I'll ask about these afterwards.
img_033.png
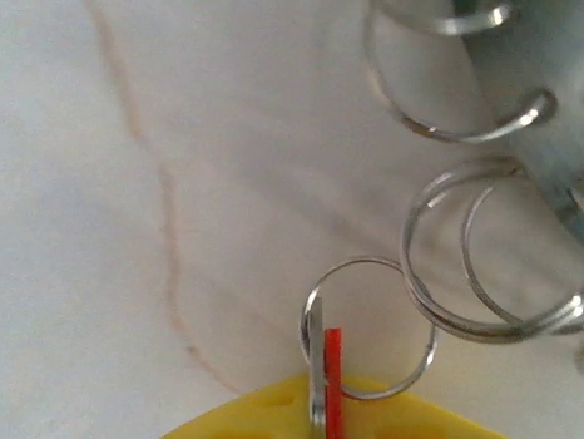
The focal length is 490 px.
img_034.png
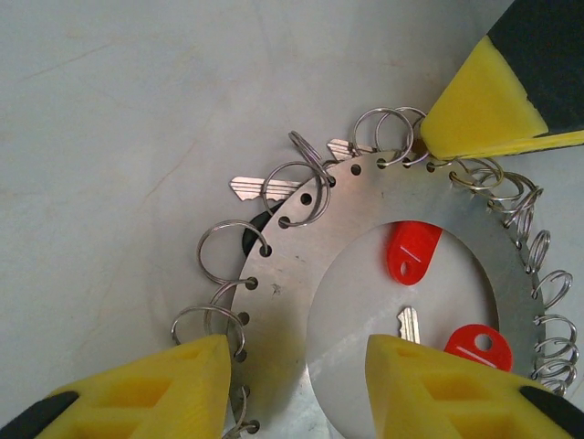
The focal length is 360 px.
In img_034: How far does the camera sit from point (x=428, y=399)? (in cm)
6.0 cm
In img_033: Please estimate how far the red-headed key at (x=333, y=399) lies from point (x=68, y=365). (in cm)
6.7 cm
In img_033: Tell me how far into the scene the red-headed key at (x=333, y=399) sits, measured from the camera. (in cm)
7.0 cm
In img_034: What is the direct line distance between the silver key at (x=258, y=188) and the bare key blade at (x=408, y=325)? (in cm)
8.0 cm
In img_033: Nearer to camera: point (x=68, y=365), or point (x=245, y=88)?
Point (x=245, y=88)
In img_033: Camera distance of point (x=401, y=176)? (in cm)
7.0 cm
